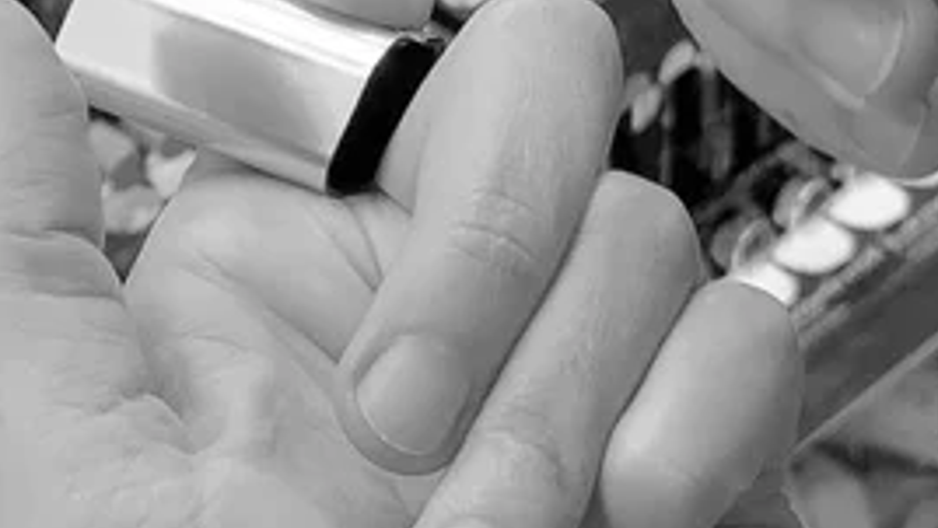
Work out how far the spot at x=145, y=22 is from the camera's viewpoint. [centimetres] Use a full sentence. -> Measured from the camera, the spot at x=145, y=22 is 58.8 centimetres away.
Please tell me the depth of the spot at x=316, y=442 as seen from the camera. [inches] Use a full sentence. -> The spot at x=316, y=442 has a depth from the camera of 22.2 inches.
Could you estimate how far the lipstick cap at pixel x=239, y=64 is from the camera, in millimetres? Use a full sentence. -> The z-distance from the camera to the lipstick cap at pixel x=239, y=64 is 579 millimetres.
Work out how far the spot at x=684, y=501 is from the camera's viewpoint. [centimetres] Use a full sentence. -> From the lens, the spot at x=684, y=501 is about 54.2 centimetres away.
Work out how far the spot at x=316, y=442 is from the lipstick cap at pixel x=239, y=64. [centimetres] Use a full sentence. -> In the real scene, the spot at x=316, y=442 and the lipstick cap at pixel x=239, y=64 are separated by 5.6 centimetres, point to point.
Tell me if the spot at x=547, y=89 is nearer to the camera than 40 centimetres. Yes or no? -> No
